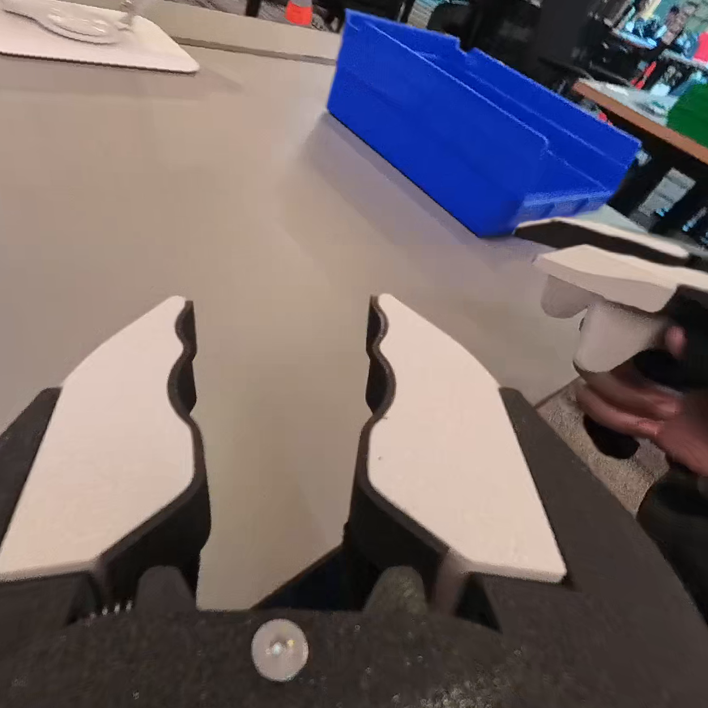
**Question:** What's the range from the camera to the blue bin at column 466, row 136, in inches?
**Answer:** Around 17.0 inches

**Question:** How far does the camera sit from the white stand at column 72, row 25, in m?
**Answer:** Around 0.415 metres

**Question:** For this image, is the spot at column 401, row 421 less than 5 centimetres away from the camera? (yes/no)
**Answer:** No

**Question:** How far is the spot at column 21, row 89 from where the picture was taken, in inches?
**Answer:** Around 12.8 inches

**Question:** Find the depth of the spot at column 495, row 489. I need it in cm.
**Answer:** Around 7.6 centimetres

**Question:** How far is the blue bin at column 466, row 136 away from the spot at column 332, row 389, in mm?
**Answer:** Around 306 millimetres

